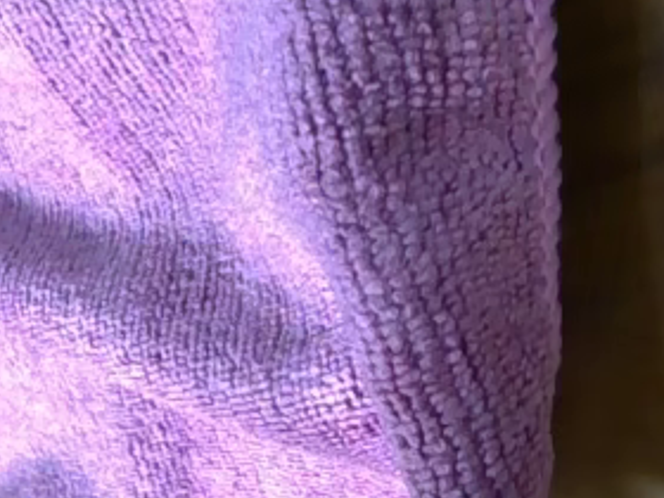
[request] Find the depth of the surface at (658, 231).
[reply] about 8.0 cm
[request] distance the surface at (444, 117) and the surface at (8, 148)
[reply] about 10.7 cm
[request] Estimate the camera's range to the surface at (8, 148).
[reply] about 16.1 cm
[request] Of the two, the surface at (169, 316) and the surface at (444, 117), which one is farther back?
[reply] the surface at (169, 316)
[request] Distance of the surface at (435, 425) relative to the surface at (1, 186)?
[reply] about 11.9 cm
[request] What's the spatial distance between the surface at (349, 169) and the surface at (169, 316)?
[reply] about 6.5 cm
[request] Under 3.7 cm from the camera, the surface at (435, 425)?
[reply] no
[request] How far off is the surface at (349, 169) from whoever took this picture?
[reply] about 8.3 cm
